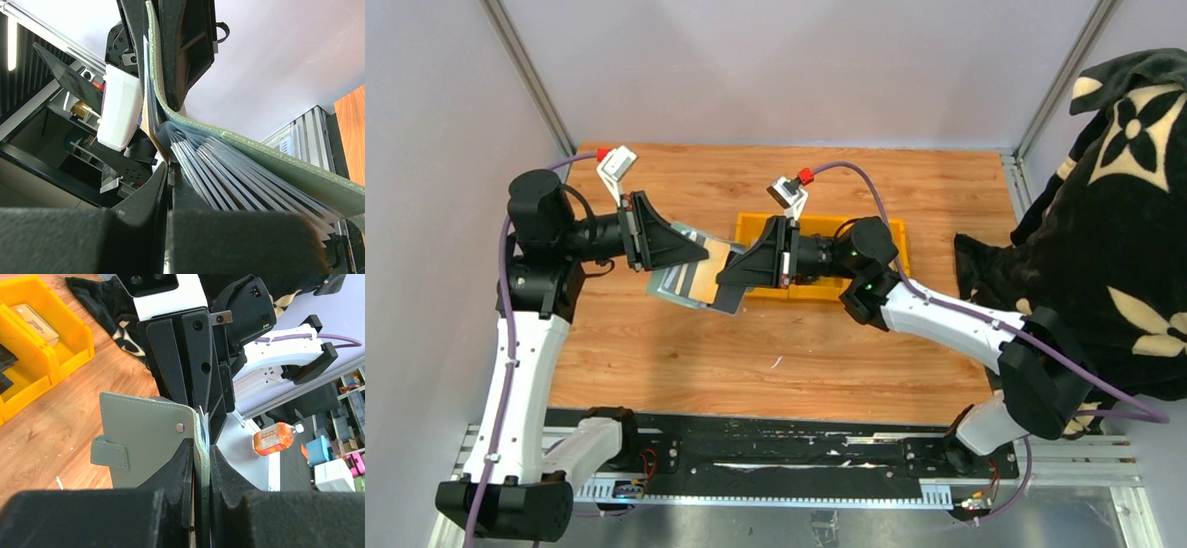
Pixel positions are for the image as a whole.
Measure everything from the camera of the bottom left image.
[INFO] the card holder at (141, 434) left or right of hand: left
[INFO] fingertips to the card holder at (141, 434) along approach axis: 0.022 m
